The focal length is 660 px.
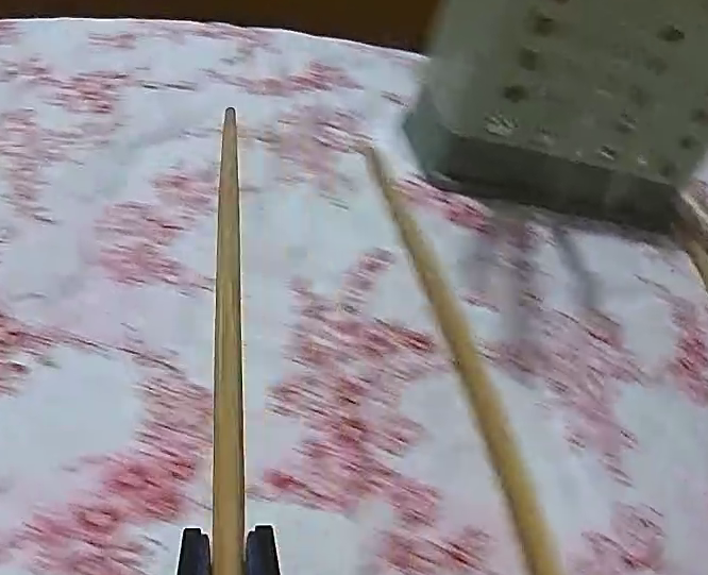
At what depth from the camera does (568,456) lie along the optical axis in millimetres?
170

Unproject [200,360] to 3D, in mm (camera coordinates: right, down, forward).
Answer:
(-38, 18, 161)

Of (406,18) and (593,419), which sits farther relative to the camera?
(406,18)

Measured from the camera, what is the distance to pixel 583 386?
0.193 meters

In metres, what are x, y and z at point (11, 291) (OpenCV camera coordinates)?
(-0.092, -0.001, 0.161)

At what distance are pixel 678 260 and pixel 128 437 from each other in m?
0.247

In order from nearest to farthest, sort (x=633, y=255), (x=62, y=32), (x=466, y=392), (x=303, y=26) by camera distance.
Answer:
(x=466, y=392) < (x=633, y=255) < (x=62, y=32) < (x=303, y=26)

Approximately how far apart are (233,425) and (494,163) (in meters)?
0.160

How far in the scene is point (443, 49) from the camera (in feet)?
0.816

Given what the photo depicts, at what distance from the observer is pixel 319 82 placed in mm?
300

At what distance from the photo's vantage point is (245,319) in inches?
6.90

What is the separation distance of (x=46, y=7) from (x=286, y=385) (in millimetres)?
1361

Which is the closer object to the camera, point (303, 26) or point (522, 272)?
point (522, 272)

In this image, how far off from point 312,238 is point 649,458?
0.408ft

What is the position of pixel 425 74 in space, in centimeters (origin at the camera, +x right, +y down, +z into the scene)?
(3.2, -8.9, 26.6)

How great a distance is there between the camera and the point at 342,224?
218 millimetres

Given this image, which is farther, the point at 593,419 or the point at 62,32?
the point at 62,32

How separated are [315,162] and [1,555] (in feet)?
0.583

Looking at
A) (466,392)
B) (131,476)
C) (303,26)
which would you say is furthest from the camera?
(303,26)

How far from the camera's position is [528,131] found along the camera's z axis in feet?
0.803

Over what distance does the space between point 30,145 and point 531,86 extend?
18.2 centimetres

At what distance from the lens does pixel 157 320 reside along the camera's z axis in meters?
0.167

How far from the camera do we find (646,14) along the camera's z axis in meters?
0.210
